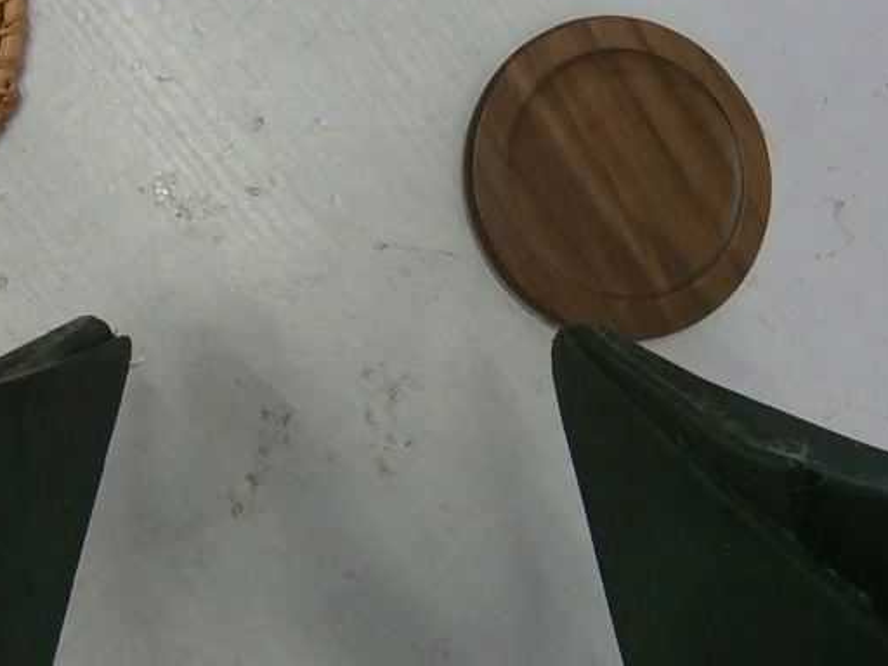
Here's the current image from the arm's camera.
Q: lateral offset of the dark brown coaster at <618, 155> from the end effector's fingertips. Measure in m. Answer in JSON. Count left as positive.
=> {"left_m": -0.077}
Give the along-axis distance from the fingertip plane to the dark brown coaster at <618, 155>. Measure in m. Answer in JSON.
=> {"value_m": 0.070}
